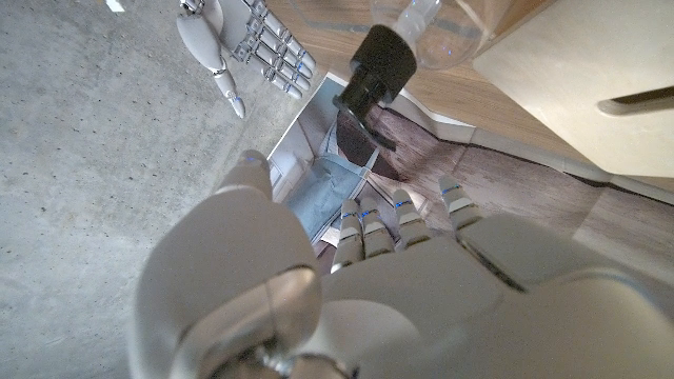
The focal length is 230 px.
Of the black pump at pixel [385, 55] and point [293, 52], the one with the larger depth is point [293, 52].
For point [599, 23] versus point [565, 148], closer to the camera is point [599, 23].
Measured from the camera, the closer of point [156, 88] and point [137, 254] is point [156, 88].
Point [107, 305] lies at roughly 82 cm from the camera.
